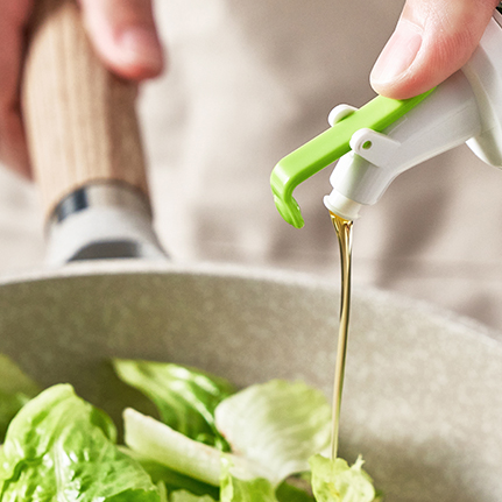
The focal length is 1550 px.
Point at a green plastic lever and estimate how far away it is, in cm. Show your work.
Position in the image: (331, 149)
Edges: (275, 196), (431, 89)
Span in pixels = √((431 − 275)² + (196 − 89)²) = 189 px
Real span ≈ 4.6 cm
Depth = focal length × real span / span in pixels = 1550 × 4.6 / 189 = 37.7 cm
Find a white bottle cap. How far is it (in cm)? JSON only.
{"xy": [454, 120], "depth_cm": 39.1}
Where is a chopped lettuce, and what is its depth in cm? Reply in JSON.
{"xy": [57, 482], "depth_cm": 44.2}
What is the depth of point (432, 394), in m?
0.493
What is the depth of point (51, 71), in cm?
59.5
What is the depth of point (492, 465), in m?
0.483
